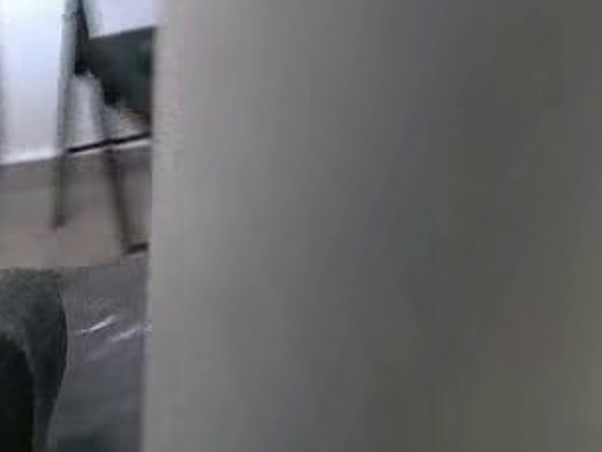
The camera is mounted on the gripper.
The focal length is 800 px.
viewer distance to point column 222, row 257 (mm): 56
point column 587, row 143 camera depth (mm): 50
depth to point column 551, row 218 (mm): 53
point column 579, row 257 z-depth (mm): 54
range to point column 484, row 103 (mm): 49
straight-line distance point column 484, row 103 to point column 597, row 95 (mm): 6
